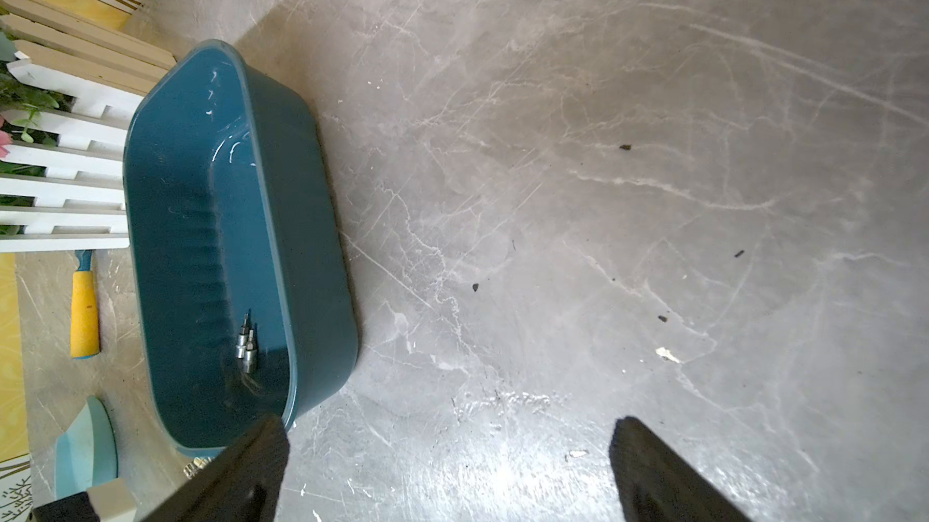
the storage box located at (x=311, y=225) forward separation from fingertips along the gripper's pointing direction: 14.4 centimeters
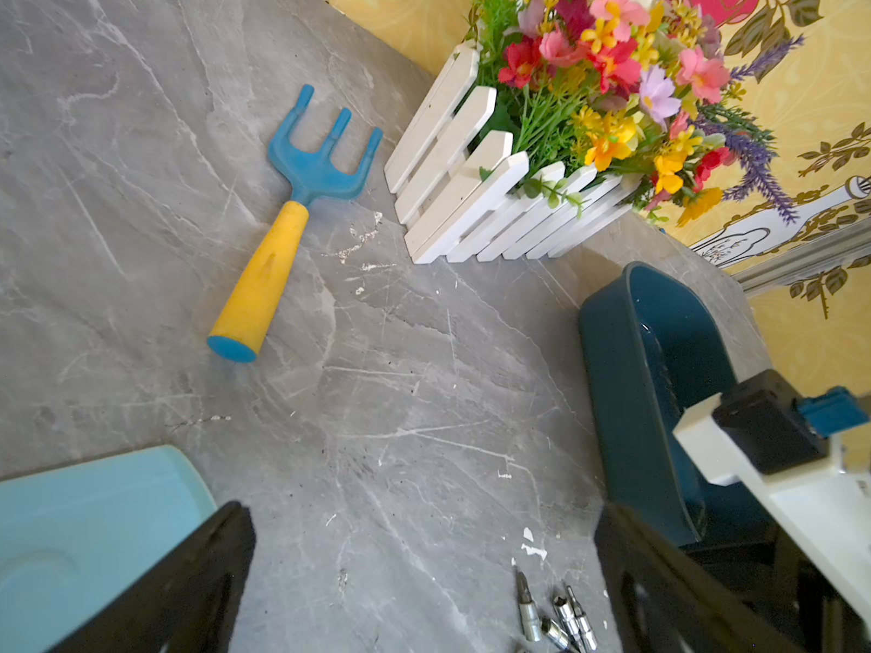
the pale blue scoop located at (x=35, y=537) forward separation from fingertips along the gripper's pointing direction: 2.8 centimeters
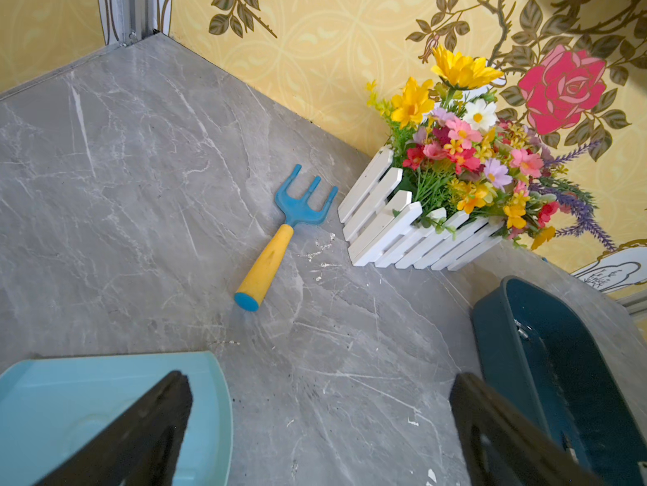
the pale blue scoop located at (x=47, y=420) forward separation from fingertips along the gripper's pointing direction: 4.1 centimeters
